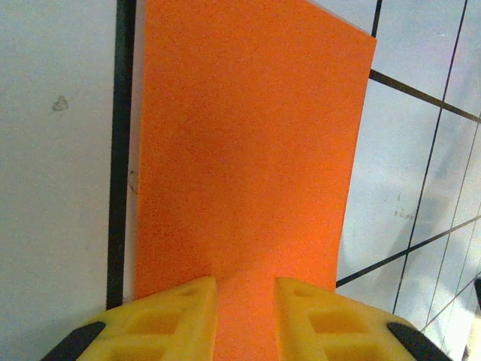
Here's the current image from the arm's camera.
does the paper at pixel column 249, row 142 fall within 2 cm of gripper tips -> No
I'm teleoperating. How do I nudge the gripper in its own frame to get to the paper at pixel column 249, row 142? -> 0.2 cm right / 4.3 cm up / 1.7 cm forward
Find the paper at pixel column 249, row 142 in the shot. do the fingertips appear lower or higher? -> Lower
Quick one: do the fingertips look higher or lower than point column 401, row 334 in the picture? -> Higher
